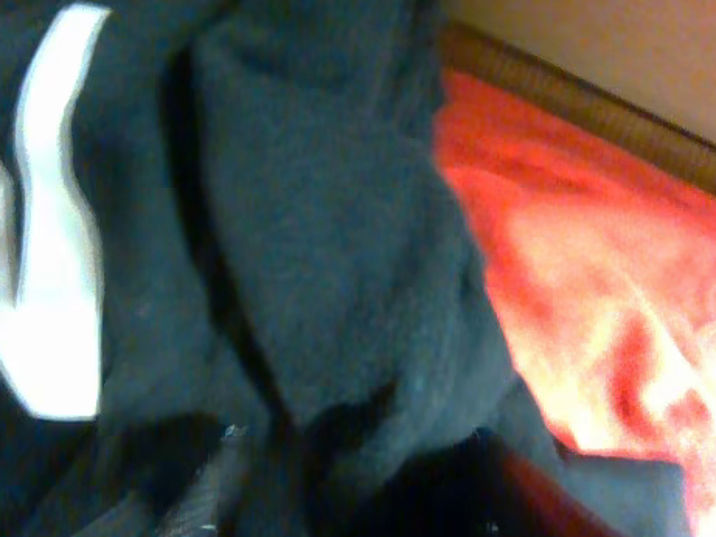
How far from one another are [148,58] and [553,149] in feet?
0.386

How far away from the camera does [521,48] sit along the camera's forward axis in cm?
16.5

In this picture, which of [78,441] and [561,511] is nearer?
[561,511]

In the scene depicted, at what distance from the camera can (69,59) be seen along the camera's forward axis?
0.091m

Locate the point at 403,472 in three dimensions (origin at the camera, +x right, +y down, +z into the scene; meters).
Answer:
(0.007, 0.033, 0.082)

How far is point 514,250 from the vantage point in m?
0.148

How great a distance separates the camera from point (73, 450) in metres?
0.104

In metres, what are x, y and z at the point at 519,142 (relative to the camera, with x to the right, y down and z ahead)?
(0.050, -0.039, 0.155)

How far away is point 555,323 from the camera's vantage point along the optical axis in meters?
0.147

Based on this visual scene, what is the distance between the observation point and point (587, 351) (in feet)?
0.483

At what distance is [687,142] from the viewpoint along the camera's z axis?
16.5 cm

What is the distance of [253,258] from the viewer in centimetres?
8.2

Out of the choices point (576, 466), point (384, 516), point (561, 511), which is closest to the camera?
point (561, 511)

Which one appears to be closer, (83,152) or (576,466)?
(83,152)

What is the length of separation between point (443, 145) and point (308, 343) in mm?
95

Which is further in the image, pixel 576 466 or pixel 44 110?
pixel 576 466

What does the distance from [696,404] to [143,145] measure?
0.530ft

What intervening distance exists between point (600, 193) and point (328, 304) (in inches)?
4.30

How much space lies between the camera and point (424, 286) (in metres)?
0.082

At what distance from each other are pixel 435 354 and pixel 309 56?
0.055 m

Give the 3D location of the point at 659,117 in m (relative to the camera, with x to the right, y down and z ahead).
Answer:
(0.099, -0.050, 0.165)

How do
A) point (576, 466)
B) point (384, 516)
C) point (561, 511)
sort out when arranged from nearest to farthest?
point (561, 511), point (384, 516), point (576, 466)
